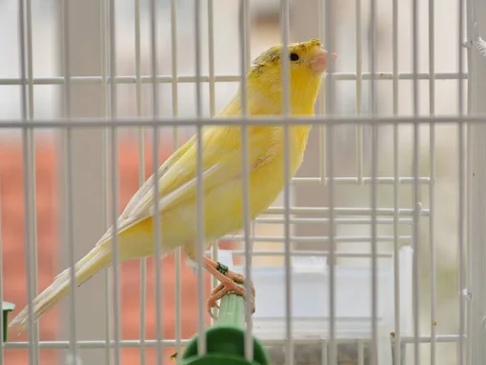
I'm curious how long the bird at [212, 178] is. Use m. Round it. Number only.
0.13
